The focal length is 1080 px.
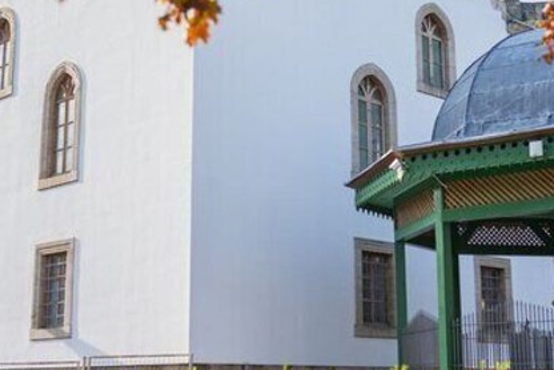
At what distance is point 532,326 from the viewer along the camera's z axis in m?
13.7

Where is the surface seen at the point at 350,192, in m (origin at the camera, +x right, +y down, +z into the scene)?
(1.39, 0.13, 20.27)

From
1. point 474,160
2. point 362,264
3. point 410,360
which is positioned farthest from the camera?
point 362,264

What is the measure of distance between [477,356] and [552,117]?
326 cm

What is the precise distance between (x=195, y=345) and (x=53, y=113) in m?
6.72

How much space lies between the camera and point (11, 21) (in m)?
23.6

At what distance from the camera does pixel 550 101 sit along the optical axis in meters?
14.3

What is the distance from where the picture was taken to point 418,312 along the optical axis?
20.8 meters

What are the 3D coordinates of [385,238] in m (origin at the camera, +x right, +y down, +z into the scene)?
(2.10, 1.04, 20.87)

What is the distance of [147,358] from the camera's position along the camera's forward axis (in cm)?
1822

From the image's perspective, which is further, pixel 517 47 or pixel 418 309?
pixel 418 309

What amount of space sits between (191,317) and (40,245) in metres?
4.92

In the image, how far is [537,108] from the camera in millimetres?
14401

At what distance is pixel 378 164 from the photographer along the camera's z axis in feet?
49.6

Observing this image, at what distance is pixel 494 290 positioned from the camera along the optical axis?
2259 cm

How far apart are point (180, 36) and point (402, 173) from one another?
21.1ft

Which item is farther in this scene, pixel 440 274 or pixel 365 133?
pixel 365 133

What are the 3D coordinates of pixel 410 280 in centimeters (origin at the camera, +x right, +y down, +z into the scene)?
(257, 182, 2079)

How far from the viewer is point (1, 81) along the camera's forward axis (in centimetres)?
2399

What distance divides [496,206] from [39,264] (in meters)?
10.6

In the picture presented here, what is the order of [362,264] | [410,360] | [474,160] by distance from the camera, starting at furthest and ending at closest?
[362,264] → [410,360] → [474,160]

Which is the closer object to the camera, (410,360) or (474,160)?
(474,160)

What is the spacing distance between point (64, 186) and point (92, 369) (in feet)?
12.3
